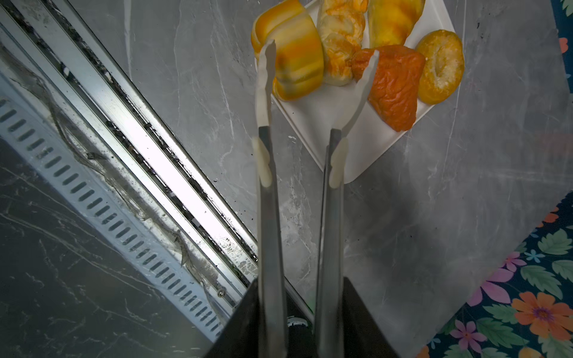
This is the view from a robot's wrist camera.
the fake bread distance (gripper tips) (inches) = 9.7
